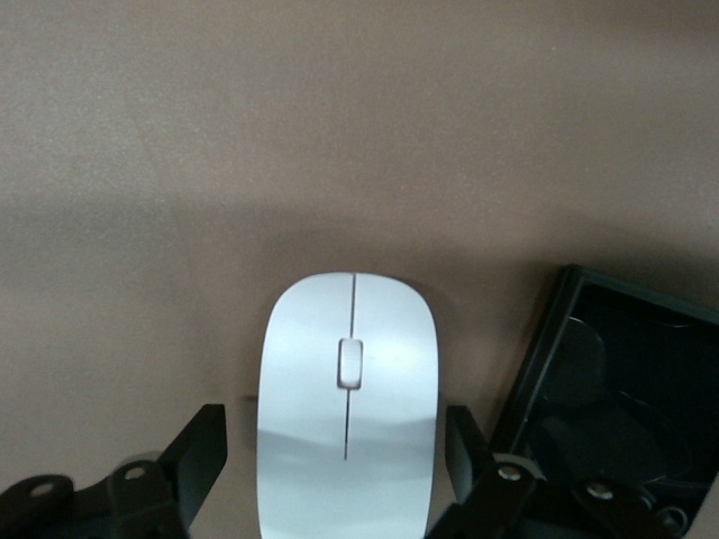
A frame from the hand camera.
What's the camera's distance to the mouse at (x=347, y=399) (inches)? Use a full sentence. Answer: The scene depth at the mouse at (x=347, y=399) is 5.2 in.
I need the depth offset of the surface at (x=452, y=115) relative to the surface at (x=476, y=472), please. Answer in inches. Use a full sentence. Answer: Along the optical axis, the surface at (x=452, y=115) lies beyond the surface at (x=476, y=472) by 1.1 in.
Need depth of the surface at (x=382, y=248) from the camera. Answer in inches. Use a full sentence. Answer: The distance from the camera to the surface at (x=382, y=248) is 5.9 in.
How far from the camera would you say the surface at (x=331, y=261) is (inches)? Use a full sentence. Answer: From the lens, the surface at (x=331, y=261) is about 5.9 in away.
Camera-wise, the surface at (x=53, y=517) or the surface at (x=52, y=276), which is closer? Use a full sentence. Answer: Between the surface at (x=52, y=276) and the surface at (x=53, y=517), the nearer to the camera turns out to be the surface at (x=53, y=517).
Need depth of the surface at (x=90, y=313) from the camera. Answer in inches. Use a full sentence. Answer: The surface at (x=90, y=313) appears at a camera distance of 6.0 in.
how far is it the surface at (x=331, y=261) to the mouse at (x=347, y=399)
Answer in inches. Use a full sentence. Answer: The real-world distance between the surface at (x=331, y=261) and the mouse at (x=347, y=399) is approximately 1.8 in.
